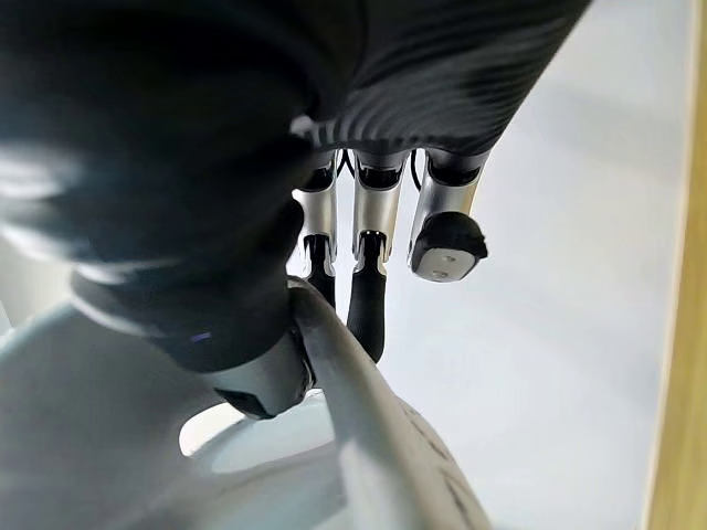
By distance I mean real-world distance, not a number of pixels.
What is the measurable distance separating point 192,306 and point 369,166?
8.0 centimetres

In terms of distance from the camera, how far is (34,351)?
81mm

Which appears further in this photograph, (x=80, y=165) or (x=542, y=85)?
(x=542, y=85)

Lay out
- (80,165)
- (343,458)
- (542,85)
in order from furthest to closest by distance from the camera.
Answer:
(542,85)
(343,458)
(80,165)

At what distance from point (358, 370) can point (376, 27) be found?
62mm

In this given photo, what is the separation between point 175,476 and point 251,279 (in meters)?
0.087

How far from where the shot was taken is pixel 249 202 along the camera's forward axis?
0.171 ft

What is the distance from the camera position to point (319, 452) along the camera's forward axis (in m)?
0.090

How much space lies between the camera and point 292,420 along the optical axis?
97 millimetres

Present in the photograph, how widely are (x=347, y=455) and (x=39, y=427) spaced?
0.267ft

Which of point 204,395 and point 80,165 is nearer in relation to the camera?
point 80,165

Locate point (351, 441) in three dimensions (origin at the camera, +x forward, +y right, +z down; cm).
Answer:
(6.8, 0.1, 3.3)

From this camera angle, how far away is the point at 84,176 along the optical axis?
39mm

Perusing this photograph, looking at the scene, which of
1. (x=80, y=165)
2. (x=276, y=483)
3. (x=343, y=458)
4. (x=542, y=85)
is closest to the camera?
(x=80, y=165)

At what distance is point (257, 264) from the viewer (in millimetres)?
61

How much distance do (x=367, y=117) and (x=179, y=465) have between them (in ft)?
0.378

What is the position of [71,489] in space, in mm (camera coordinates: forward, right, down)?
(93, -78, 59)

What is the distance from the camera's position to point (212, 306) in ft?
0.201

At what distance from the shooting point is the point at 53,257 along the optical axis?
4.6 cm

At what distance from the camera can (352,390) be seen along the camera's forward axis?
0.238ft

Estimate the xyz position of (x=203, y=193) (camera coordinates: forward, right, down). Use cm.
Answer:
(4.7, -2.0, -1.2)

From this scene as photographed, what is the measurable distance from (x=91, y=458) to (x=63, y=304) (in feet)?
0.155

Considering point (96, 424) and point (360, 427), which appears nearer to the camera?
point (360, 427)
